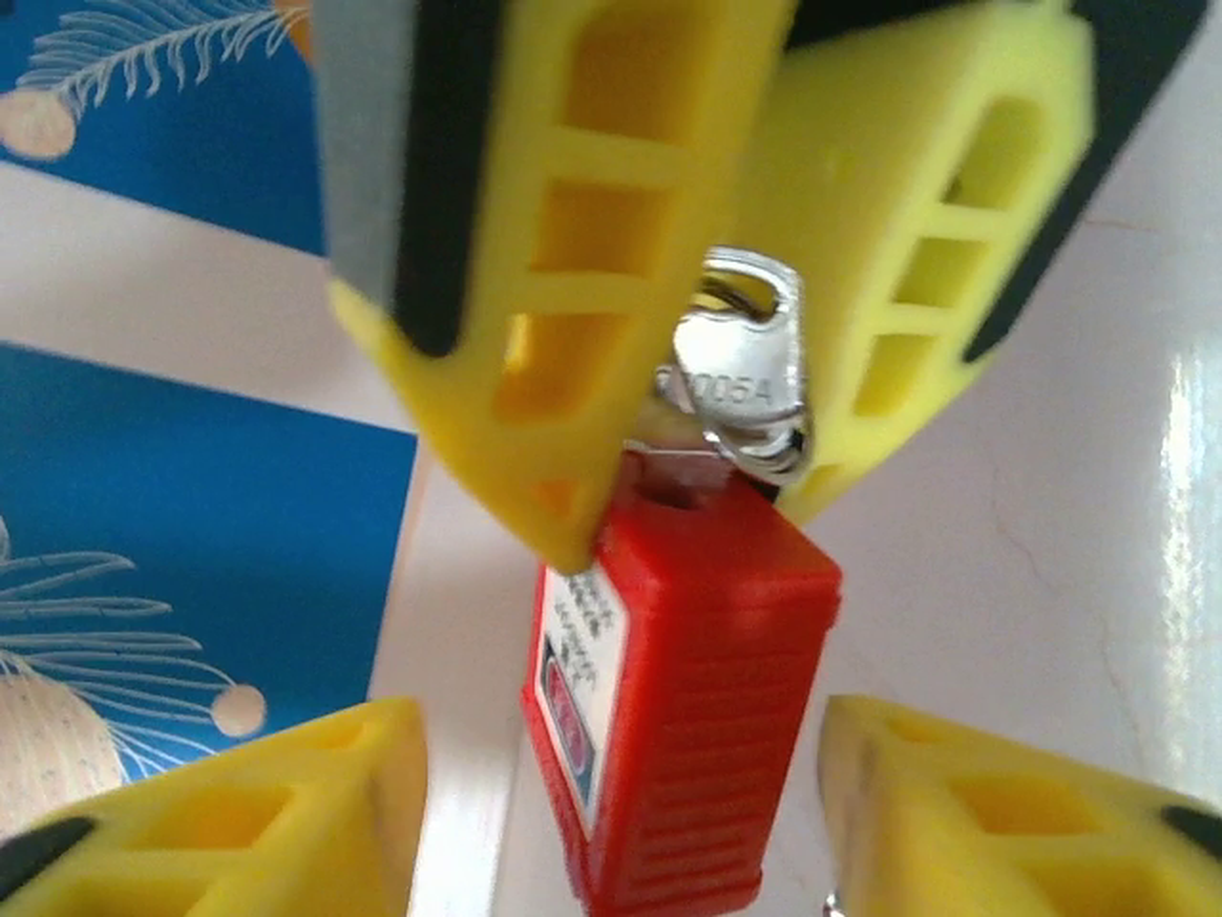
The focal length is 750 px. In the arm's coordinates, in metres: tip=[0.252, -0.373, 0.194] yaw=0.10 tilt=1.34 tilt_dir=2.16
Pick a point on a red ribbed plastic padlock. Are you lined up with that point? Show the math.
Red ribbed plastic padlock: pixel (676, 654)
Going straight down, the gripper lands at: (624, 736)
Offset right in the image ≈ 0.031 m
Offset up in the image ≈ 0.000 m
Image right, in the arm's axes = (cos(yaw), sin(yaw)) = (cos(0.10), sin(0.10)) = (0.995, 0.100)
Image up, in the arm's axes = (-sin(yaw), cos(yaw)) = (-0.100, 0.995)
Move = offset right * image right + offset up * image up = 0.031 * (0.995, 0.100) + 0.000 * (-0.100, 0.995) = (0.031, 0.003) m
New position = tip + move = (0.252, -0.373) + (0.031, 0.003) = (0.283, -0.370) m
Distance to move = sqrt(0.031^2 + 0.003^2) = 0.031 m
Lined up (within 0.02 m)? 0.031 >= 0.02, so no
